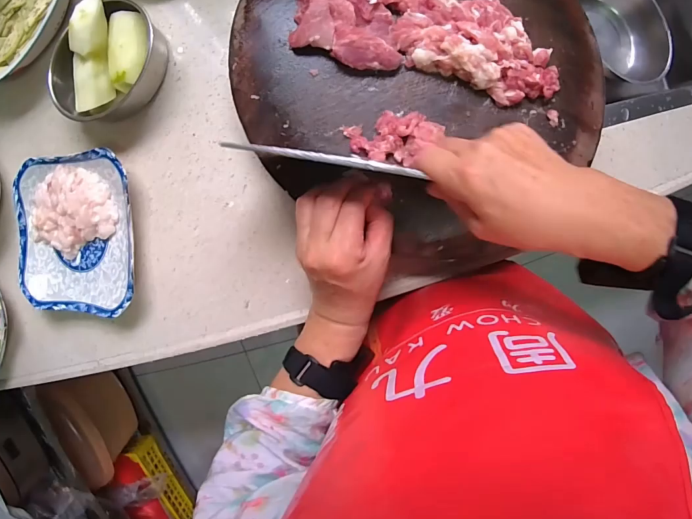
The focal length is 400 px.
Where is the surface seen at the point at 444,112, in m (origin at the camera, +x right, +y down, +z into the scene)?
(0.089, -0.131, 0.338)

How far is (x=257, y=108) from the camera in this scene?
34.1 centimetres

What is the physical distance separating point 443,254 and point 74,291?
417 mm

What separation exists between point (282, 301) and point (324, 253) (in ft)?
0.441

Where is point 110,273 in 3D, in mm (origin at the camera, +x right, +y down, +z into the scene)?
(-263, 19, 398)

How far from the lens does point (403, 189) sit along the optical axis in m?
0.344

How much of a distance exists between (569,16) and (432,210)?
27.5 centimetres

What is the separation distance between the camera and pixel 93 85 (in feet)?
1.103

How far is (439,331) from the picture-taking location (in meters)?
0.274

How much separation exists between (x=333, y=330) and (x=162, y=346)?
21.7 cm

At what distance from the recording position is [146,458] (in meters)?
1.209

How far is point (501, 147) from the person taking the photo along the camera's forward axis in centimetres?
22.2

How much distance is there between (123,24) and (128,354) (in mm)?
375

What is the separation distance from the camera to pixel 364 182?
32.9cm

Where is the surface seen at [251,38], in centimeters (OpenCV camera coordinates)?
(-8.9, -20.7, 33.0)

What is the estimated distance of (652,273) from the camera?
0.645 ft

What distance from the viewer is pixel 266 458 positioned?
1.007 feet

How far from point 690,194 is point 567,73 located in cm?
163.0
